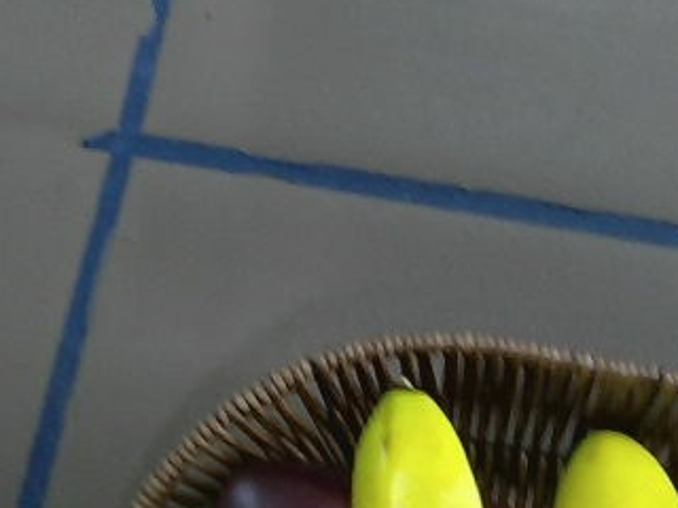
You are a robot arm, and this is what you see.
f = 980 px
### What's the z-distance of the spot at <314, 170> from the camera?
372 millimeters

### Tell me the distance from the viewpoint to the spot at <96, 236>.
373 millimeters

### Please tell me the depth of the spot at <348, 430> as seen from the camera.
326 millimeters

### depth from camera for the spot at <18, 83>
385 millimeters

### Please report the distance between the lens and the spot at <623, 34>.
374 millimeters

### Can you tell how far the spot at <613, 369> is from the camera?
308 millimeters

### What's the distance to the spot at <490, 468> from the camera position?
333 millimeters

